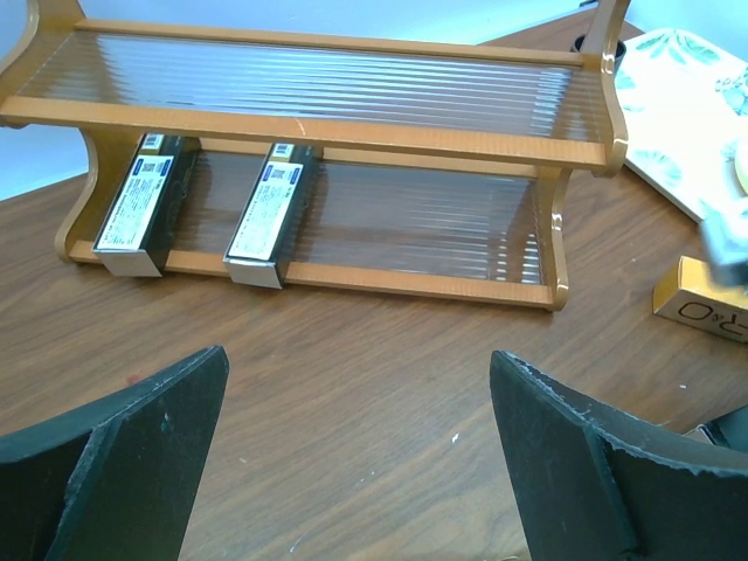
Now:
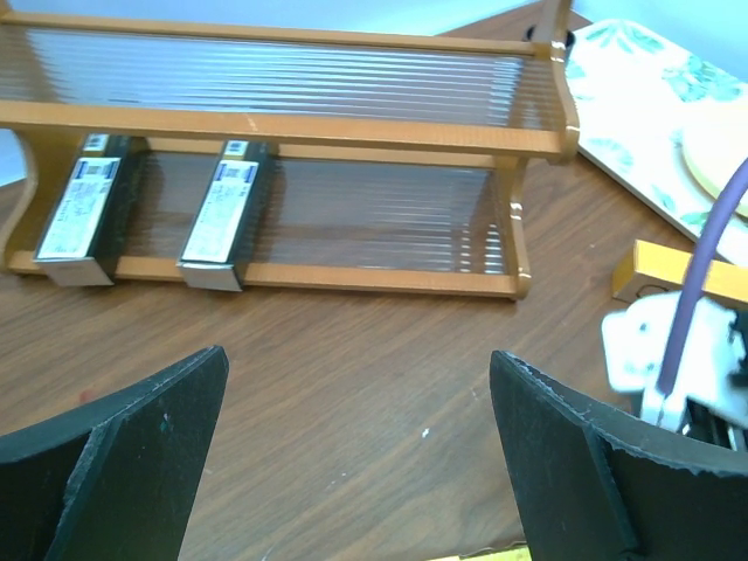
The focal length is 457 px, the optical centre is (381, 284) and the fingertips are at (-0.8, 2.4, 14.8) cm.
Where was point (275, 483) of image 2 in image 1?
[306, 476]
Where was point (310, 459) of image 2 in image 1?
[341, 456]
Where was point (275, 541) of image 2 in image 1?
[303, 532]
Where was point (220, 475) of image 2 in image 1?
[253, 464]
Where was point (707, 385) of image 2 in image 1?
out of view
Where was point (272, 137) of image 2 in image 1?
[320, 141]
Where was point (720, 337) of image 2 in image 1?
out of view
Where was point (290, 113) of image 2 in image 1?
[338, 119]
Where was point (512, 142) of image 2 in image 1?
[556, 152]
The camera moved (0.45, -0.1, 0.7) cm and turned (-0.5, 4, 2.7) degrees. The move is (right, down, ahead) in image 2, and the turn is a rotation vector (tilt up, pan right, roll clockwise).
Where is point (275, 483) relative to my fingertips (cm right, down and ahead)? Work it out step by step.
Same point in image 1: (306, 476)
Lens distortion: small
Without the rotation = (306, 476) rotated by (0.5, -4, -2.7) degrees = (282, 478)
Parallax in x = 282 − 275 = 7 px, too small to triangulate
Depth by eye ≈ 34.8 cm
Right of the camera ≈ -8.2 cm
Down from the camera ≈ 15.3 cm
Offset = (right, down, depth) − fingertips = (-8.2, 15.3, 34.8) − (-0.8, 2.4, 14.8) = (-7.4, 12.9, 20.0) cm
Is that point where the fingertips would close? no
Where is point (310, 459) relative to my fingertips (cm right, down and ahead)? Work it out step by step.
Same point in image 1: (341, 456)
Lens distortion: small
Without the rotation = (341, 456) rotated by (0.5, -4, -2.7) degrees = (317, 455)
Parallax in x = 317 − 310 = 7 px, too small to triangulate
Depth by eye ≈ 35.9 cm
Right of the camera ≈ -5.6 cm
Down from the camera ≈ 13.9 cm
Offset = (right, down, depth) − fingertips = (-5.6, 13.9, 35.9) − (-0.8, 2.4, 14.8) = (-4.8, 11.5, 21.1) cm
Is that point where the fingertips would close? no
